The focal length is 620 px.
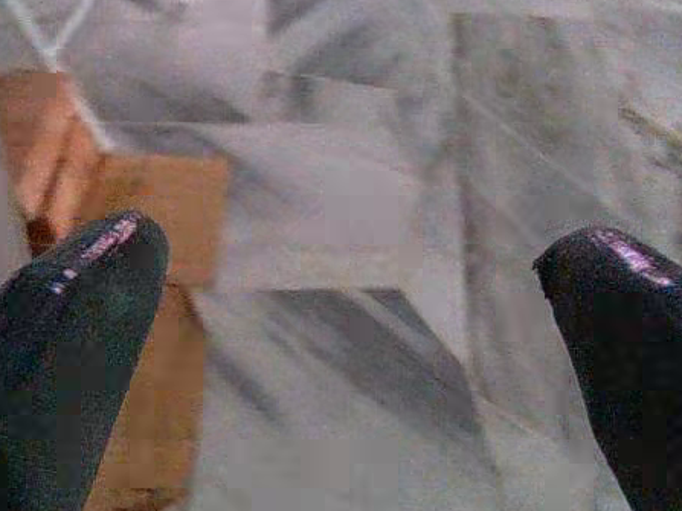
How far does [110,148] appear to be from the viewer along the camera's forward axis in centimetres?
95.8

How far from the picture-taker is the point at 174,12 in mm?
1157

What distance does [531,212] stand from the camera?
3.274 feet

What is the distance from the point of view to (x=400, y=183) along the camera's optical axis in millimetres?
999

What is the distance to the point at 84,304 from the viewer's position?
0.073m

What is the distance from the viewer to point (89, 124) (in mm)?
875

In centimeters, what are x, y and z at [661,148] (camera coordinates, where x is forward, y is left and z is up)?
(110.8, -56.1, 18.9)

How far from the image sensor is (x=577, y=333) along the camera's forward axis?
9.8cm

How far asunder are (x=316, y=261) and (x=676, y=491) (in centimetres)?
83.9

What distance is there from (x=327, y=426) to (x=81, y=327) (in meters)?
0.760

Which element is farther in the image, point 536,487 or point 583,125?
point 583,125

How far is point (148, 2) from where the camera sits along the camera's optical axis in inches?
45.87

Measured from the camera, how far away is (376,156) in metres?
1.023

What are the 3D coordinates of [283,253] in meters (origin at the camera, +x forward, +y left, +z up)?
(0.914, 0.086, 0.003)

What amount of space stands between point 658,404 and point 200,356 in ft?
2.581

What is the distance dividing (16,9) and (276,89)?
0.448 m

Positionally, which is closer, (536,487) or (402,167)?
(536,487)

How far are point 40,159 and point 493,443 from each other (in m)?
0.675

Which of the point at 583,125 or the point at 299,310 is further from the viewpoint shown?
the point at 583,125

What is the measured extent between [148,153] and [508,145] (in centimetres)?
60.5

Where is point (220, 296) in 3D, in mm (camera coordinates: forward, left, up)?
(870, 170, -57)
